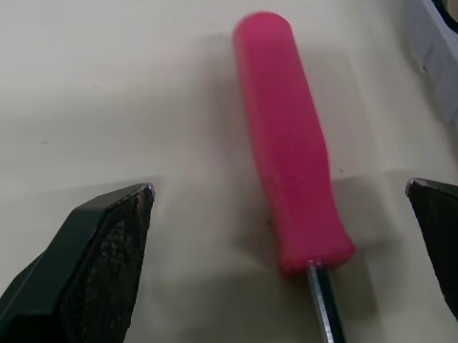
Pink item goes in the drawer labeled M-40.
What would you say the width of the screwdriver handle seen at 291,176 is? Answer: Approximately 0.8 in.
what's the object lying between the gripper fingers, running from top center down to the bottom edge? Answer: a screwdriver
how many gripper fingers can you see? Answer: Two gripper fingers are visible.
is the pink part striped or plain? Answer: plain, no stripes
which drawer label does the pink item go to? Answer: M-40
